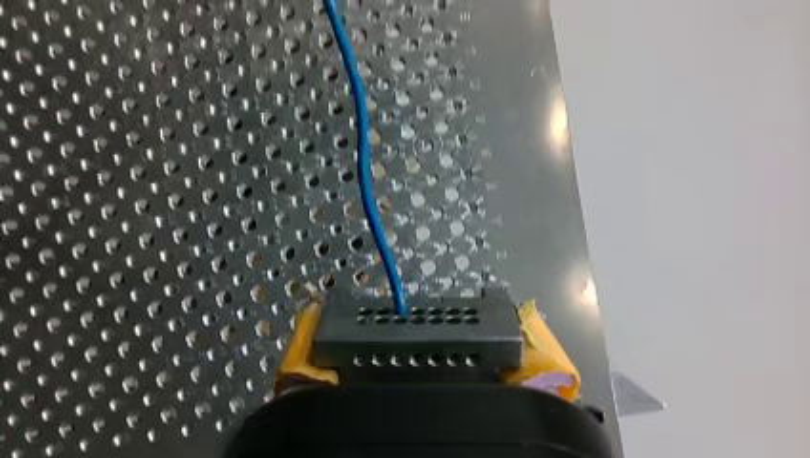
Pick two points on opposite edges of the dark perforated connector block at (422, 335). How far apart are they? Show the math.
Physical size ≈ 3.9 cm
Opposite edges: (315, 337), (520, 334)
Size in pixels = sqrt((520 - 315)^2 + (337 - 334)^2) = 205 px
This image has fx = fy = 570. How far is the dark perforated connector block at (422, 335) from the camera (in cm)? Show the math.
Depth = focal length * physical size / size in pixels = 570 * 3.9 / 205 = 10.8 cm
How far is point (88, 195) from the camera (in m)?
0.341
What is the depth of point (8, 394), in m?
0.334
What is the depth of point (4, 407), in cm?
33.3
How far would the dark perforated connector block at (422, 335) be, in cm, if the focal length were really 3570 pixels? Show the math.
Depth = focal length * physical size / size in pixels = 3570 * 3.9 / 205 = 67.9 cm
